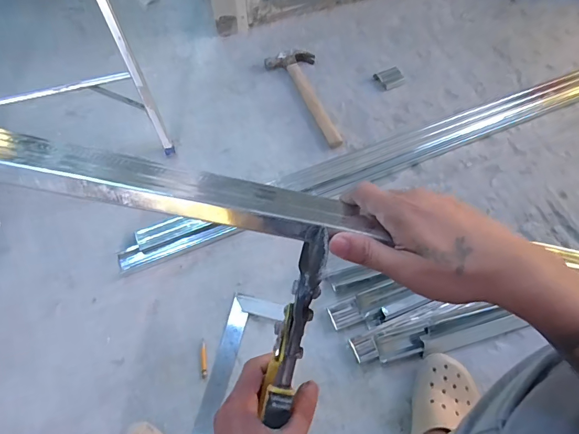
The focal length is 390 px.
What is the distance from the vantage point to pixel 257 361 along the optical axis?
36.7cm

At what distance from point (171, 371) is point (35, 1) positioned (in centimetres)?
111.1

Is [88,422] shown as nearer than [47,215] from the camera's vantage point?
Yes

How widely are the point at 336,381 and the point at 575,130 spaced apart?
35.28 inches

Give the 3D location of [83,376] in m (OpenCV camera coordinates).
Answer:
(-0.371, 0.288, 0.697)

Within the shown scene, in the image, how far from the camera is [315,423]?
0.679 meters

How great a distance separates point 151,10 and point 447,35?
868 mm

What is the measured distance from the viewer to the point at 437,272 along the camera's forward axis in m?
0.262

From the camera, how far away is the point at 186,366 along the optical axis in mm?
733

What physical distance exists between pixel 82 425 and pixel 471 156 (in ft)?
3.251

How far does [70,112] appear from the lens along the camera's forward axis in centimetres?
95.9

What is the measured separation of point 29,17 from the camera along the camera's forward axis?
3.590 feet

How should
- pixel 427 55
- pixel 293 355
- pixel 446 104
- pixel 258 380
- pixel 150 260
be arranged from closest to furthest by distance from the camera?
pixel 293 355, pixel 258 380, pixel 150 260, pixel 446 104, pixel 427 55

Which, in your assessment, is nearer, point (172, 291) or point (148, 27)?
point (172, 291)

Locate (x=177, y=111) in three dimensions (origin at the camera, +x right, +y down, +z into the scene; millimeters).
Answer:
(-280, -263, 967)

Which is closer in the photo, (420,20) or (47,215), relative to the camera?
(47,215)

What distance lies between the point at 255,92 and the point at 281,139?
0.163m

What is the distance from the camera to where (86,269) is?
0.788m

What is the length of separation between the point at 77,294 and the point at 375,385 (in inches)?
23.67

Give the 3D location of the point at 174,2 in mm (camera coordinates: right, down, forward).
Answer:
(-342, -642, 1156)

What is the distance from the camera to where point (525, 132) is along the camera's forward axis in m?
1.002

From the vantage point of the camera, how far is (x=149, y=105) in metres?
0.809

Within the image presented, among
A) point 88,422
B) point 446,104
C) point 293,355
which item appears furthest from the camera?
point 446,104
